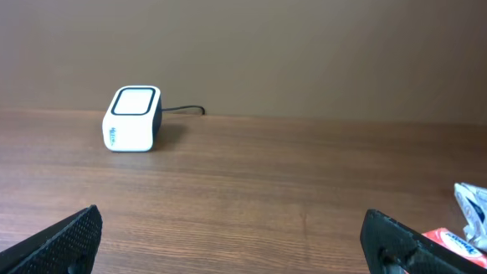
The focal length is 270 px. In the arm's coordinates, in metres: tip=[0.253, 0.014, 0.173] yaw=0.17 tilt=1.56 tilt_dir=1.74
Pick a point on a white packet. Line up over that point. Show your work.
White packet: at (479, 199)
Where the gripper would land: below the image
Gap right in the image ≈ 0.323 m
Gap up in the image ≈ 0.204 m
Image right, in the arm's axes = (cos(yaw), sin(yaw)) = (cos(0.17), sin(0.17)) = (0.986, 0.169)
Image up, in the arm's axes = (-sin(yaw), cos(yaw)) = (-0.169, 0.986)
Move = gap right × image right + gap up × image up = 0.323 × (0.986, 0.169) + 0.204 × (-0.169, 0.986) = (0.284, 0.256) m
Goal = tip + move = (0.253, 0.014) + (0.284, 0.256) = (0.537, 0.270) m
Distance to move = √(0.284² + 0.256²) = 0.382 m
Lined up to begin with (within 0.02 m)? 0.382 ≥ 0.02, so no
